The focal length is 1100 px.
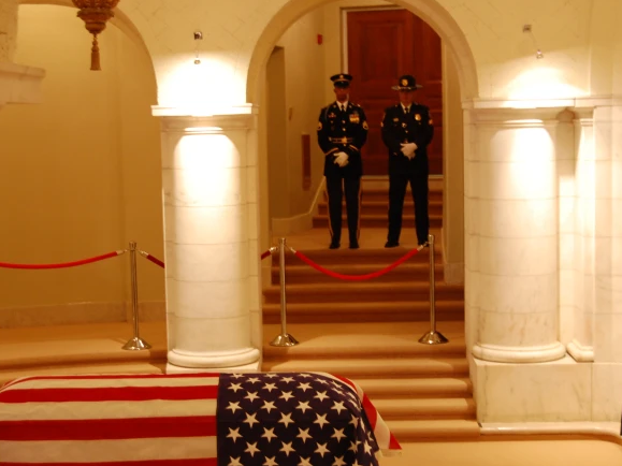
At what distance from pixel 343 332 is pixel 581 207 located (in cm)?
281

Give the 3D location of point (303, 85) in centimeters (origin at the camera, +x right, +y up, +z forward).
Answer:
(-10, 202, 1497)

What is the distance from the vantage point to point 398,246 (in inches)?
501

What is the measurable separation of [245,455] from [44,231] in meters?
6.47

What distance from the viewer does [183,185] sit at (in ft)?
31.3

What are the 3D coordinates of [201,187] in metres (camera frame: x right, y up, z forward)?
(-0.95, 0.40, 9.51)

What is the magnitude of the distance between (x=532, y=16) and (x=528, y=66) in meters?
0.42

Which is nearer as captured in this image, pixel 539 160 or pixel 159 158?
pixel 539 160

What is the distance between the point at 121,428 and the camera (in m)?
6.28

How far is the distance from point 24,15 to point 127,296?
3249 millimetres

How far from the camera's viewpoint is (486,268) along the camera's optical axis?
9.59 meters

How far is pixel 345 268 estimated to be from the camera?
12349 millimetres

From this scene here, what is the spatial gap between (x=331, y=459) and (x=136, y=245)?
5.79m

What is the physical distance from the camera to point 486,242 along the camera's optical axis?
9.56 meters

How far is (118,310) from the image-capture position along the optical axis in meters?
12.2

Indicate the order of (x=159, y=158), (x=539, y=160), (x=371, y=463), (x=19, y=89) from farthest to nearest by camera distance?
(x=159, y=158)
(x=539, y=160)
(x=371, y=463)
(x=19, y=89)

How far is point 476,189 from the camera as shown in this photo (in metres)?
9.66

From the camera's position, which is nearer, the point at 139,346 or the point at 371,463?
the point at 371,463

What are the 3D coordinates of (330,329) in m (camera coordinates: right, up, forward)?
(0.20, -0.99, 11.24)

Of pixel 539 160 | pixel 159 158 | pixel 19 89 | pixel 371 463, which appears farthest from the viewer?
pixel 159 158

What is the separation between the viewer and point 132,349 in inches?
414

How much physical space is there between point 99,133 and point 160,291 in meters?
1.86

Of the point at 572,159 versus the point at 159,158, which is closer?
the point at 572,159
